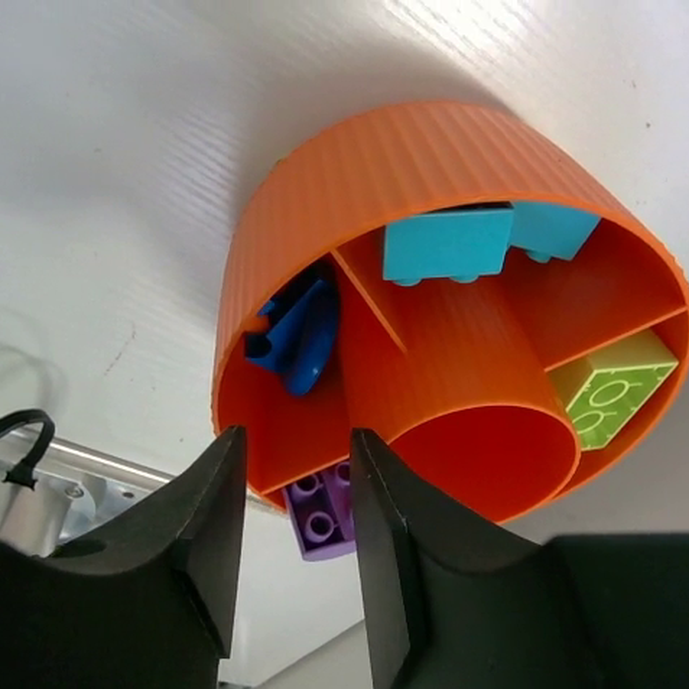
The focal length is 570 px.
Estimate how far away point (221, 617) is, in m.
0.09
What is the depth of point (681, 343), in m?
0.17
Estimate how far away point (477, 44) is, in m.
0.20
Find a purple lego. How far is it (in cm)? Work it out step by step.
Location: (325, 509)
Edges: (314, 473), (337, 557)
Span in pixels = √((337 − 314)² + (557 − 473)²) = 87 px
True span ≈ 3.1 cm
Depth = focal length × true span / span in pixels = 570 × 3.1 / 87 = 20.3 cm
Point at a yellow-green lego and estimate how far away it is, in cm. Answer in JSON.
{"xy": [614, 387], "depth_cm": 18.3}
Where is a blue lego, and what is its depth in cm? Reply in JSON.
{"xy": [298, 332], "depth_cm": 21.8}
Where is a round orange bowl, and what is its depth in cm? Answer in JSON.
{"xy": [413, 165], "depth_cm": 15.0}
